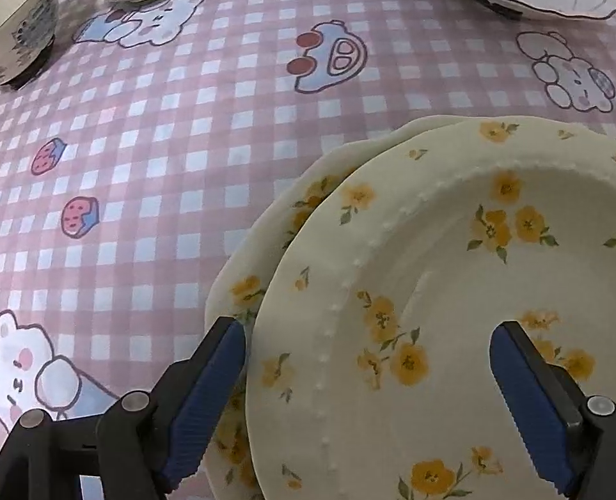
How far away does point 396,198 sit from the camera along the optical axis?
12.7 cm

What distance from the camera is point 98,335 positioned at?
0.557 feet

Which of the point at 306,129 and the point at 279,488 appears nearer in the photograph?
the point at 279,488

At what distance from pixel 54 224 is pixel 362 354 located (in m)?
0.189

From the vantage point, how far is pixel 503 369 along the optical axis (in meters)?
0.094

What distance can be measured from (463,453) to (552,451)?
0.065 metres

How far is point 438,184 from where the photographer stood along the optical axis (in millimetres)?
127

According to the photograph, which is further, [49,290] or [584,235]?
[49,290]

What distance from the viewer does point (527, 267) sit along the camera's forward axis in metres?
0.134

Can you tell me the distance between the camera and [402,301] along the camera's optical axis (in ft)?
0.434

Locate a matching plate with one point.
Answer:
(296, 180)

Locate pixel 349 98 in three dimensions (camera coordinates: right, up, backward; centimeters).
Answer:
(2.1, 8.1, -20.0)

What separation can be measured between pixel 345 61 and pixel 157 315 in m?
0.172

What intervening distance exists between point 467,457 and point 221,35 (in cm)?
27.4

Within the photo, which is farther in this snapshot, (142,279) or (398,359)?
(142,279)

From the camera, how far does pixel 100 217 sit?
0.194 m

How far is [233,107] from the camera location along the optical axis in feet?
0.684

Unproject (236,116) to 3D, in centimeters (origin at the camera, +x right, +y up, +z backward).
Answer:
(-4.1, 7.3, -20.6)
